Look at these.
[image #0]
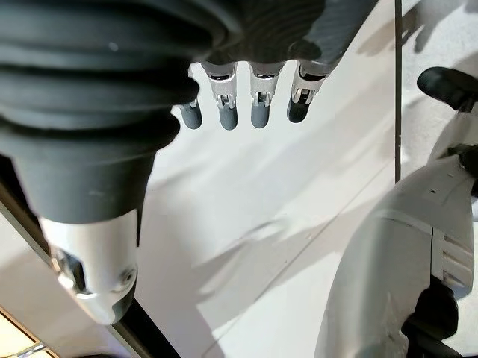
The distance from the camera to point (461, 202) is 22.9 cm.
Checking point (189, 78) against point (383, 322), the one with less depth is point (189, 78).
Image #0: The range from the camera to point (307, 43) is 7.8 cm.
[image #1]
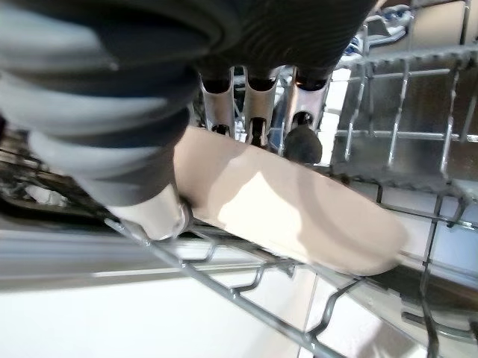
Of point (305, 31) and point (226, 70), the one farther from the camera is point (226, 70).
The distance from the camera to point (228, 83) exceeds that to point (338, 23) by 6.2 cm.
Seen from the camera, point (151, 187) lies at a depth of 7.9 cm.
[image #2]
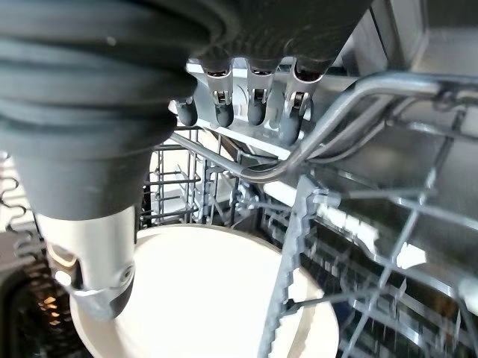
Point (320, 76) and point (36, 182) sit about 12.2 cm from each other.
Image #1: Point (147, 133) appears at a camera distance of 6.3 cm.
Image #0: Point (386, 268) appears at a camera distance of 17.3 cm.
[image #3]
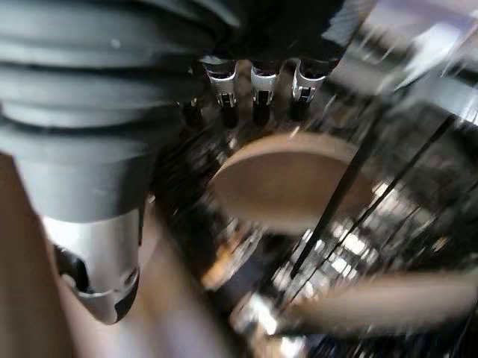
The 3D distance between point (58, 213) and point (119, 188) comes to 1.8 cm.
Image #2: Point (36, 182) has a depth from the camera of 6.1 cm.
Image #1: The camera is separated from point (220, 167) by 11.3 cm.
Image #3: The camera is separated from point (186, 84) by 6.0 cm.
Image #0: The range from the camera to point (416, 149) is 65.0 cm.
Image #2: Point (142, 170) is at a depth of 7.2 cm.
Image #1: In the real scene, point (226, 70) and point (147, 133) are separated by 6.4 cm, point to point.
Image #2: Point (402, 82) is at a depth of 8.9 cm.
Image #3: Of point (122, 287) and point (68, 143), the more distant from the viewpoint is point (122, 287).
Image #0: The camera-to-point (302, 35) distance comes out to 7.4 cm.
